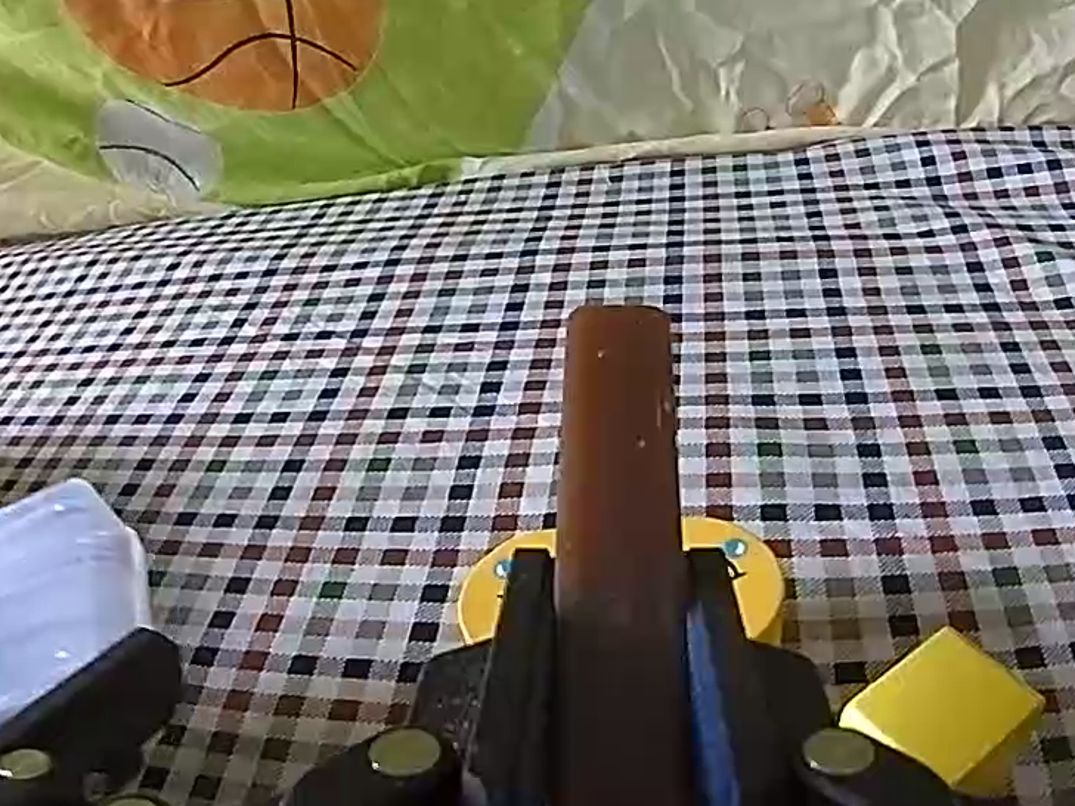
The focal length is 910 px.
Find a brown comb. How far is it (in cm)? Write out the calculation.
Location: (622, 508)
Opposite edges: (557, 659), (685, 658)
Size in the image = sqrt((685 - 557)^2 + (659 - 658)^2) = 128 px
Physical size ≈ 1.5 cm
Depth = focal length * physical size / size in the image = 910 * 1.5 / 128 = 10.7 cm
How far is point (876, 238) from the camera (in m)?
0.334
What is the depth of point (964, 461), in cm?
23.1
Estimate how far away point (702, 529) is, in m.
0.181
